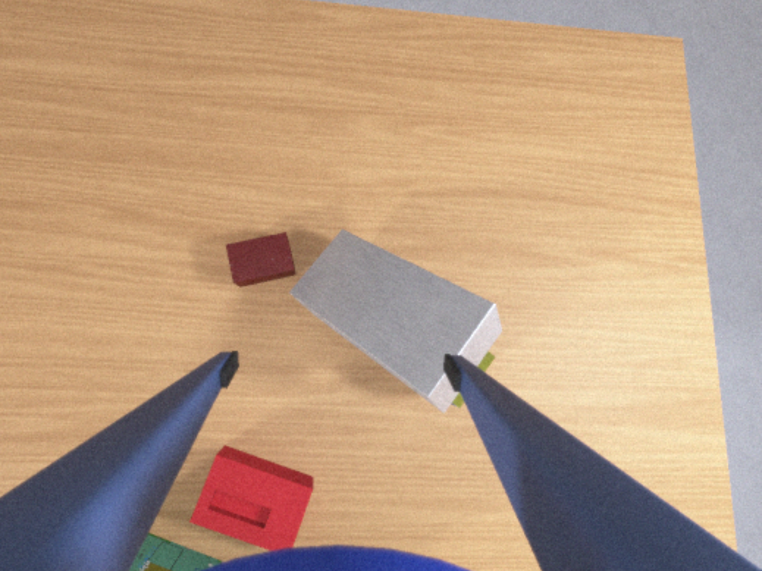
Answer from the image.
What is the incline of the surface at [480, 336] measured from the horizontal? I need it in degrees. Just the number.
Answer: 52
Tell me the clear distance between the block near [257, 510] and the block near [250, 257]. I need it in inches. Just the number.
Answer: 6
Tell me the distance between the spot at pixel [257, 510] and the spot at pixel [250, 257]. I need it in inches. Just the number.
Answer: 9
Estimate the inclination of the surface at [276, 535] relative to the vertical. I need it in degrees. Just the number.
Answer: 90
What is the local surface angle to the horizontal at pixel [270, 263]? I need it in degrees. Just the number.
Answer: 0
